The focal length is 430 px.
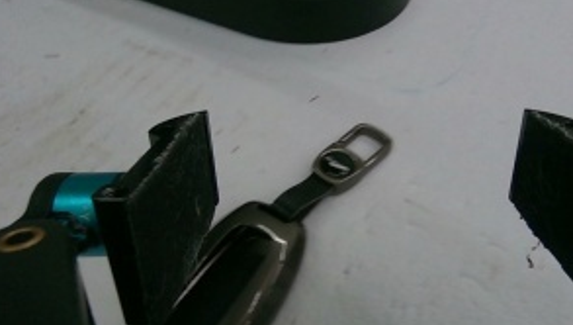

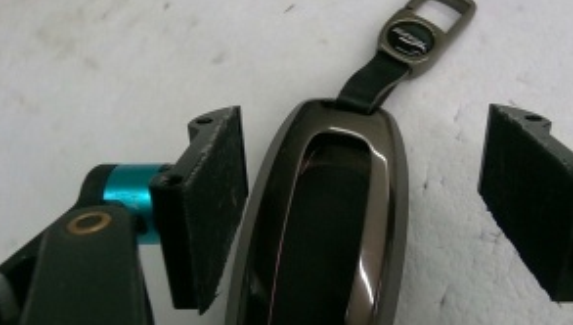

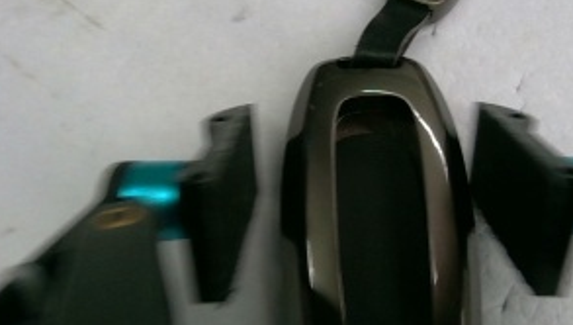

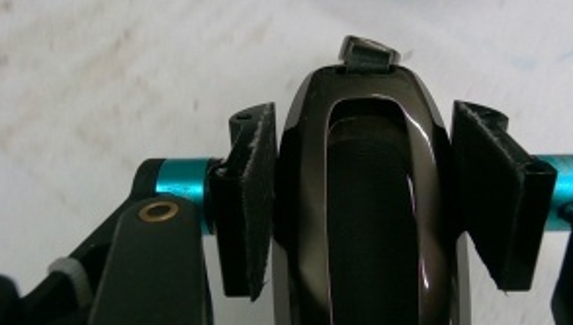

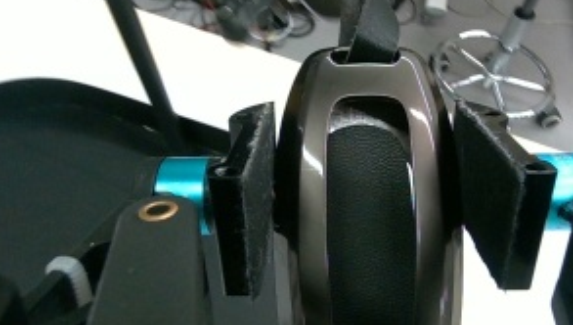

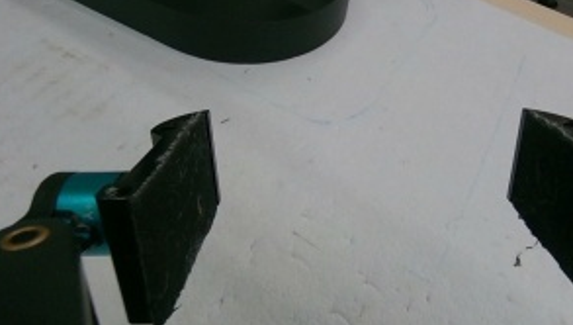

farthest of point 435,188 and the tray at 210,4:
the tray at 210,4
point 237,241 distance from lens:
19.2 cm
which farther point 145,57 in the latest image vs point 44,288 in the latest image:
point 145,57 in the latest image
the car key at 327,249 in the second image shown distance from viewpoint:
9.7 cm
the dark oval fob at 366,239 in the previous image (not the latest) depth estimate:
9.3 cm
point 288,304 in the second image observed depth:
9.3 cm
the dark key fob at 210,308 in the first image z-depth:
15.2 cm
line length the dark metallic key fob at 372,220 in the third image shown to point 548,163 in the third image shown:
3.5 cm
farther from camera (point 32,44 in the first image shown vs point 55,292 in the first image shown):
point 32,44 in the first image shown
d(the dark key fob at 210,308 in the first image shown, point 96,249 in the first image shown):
7.9 cm
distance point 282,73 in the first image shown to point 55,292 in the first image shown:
19.7 cm
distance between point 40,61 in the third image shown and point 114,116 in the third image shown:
2.9 cm
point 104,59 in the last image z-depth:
25.9 cm
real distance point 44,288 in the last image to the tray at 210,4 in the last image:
27.2 cm
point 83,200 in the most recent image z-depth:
8.5 cm
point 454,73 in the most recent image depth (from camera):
27.3 cm
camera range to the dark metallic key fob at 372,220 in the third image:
8.7 cm
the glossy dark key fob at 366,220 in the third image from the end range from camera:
9.2 cm
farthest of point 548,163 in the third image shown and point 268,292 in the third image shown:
point 268,292 in the third image shown
